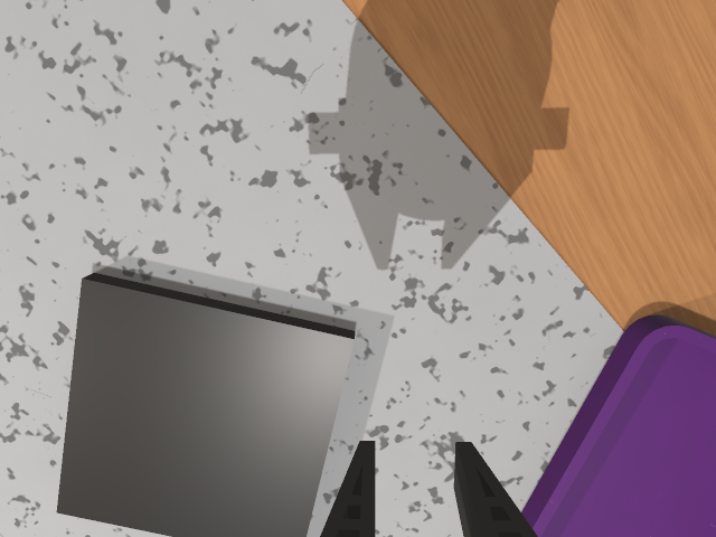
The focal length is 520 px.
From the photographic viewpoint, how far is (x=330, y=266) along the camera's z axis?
0.21 m

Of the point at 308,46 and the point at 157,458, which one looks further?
the point at 157,458

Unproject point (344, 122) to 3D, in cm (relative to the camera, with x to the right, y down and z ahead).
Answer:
(-0.5, -5.5, 19.6)

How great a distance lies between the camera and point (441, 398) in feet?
0.73

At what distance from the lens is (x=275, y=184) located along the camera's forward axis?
0.20m

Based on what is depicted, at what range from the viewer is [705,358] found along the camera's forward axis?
213 millimetres

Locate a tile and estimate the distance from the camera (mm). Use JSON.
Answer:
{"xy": [197, 413], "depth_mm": 215}

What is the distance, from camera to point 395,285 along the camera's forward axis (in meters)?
0.21

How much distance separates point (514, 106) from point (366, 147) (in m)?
0.06

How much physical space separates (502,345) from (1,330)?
0.684 feet

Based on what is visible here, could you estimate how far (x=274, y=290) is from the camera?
212 millimetres

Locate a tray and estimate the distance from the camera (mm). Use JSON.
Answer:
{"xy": [639, 444], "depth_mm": 222}

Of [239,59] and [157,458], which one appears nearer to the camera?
[239,59]

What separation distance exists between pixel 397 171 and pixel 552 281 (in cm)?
7.6

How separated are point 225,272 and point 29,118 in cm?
9.3

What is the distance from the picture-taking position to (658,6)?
18.5 cm

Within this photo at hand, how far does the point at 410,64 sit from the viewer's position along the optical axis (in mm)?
191

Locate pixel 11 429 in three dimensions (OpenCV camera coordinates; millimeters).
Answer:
(-152, 70, 229)
